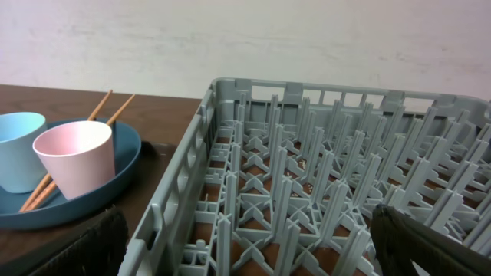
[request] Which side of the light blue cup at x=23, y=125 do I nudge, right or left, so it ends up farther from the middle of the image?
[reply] right
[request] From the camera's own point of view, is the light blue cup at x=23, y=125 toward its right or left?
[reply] left
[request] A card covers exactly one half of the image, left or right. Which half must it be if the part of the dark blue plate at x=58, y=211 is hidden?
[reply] left
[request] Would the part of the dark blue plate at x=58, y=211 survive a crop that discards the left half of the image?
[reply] no
